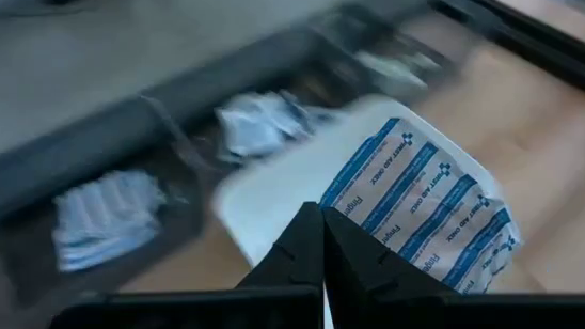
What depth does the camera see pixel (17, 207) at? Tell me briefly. 0.328m or so.
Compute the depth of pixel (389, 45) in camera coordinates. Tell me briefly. Maybe 0.506m.
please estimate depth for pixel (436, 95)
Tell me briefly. Maybe 0.450m.
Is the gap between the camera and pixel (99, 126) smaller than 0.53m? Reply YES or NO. YES
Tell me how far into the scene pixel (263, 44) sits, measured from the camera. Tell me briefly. Somewhere near 0.396m.
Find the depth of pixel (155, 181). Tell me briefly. Somewhere near 0.369m.
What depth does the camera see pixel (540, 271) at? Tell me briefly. 0.317m, roughly.
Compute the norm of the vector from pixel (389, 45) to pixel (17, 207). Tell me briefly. It comes to 0.493m.
